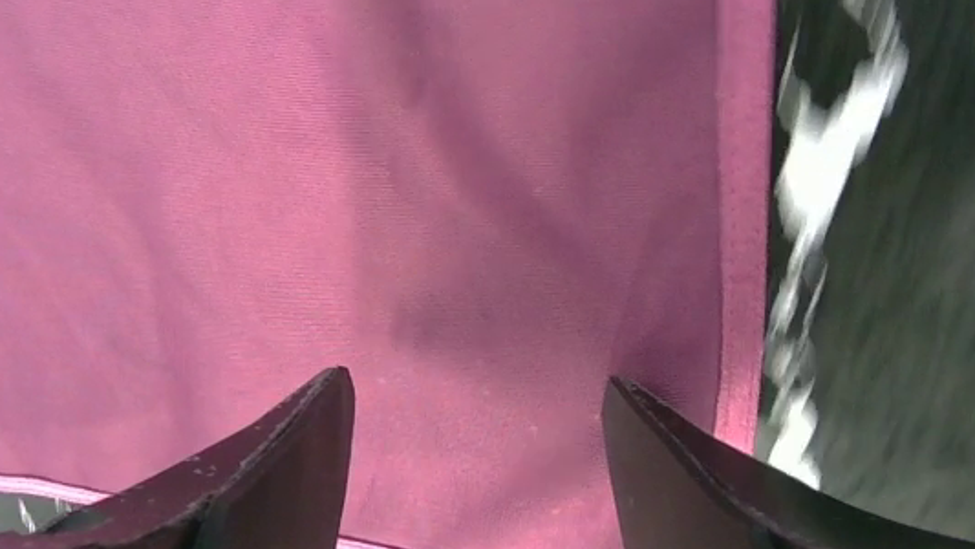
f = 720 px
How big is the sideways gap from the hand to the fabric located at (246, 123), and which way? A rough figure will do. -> 5cm to the left
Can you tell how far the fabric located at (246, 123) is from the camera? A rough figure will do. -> roughly 15cm
